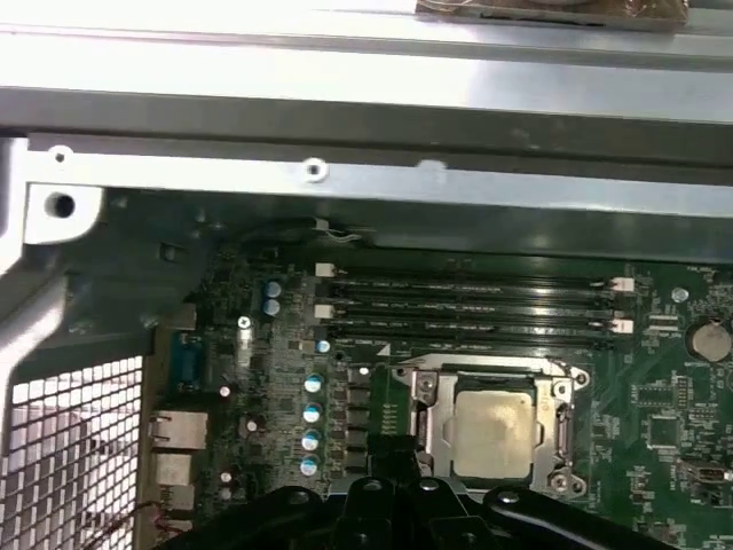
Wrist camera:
- Given the cpu at pixel <494, 426> and the surface at <333, 30>, return the one closer to the camera.
(a) the cpu at pixel <494, 426>
(b) the surface at <333, 30>
- (a) the cpu at pixel <494, 426>
- In the actual world, the green motherboard at pixel <664, 389> is how far from the surface at <297, 270>?
(a) 20cm
(b) 9cm
(c) 13cm
(d) 31cm
- (a) 20cm
- I'd like the distance from the camera to the green motherboard at pixel <664, 389>.
(a) 24cm
(b) 34cm
- (a) 24cm
- How far off is the surface at <694, 504> from whoever took this picture?
(a) 23cm
(b) 50cm
(c) 105cm
- (a) 23cm
- From where this photo was taken, how far away is the surface at <75, 68>?
(a) 47cm
(b) 26cm
(c) 15cm
- (b) 26cm
- Give the depth of the surface at <486, 297> relative to the camera.
(a) 6cm
(b) 45cm
(c) 24cm
(d) 12cm
- (c) 24cm
- Where along the depth axis is the surface at <297, 270>, counting from the camera?
(a) 24cm
(b) 42cm
(c) 76cm
(d) 135cm
- (a) 24cm
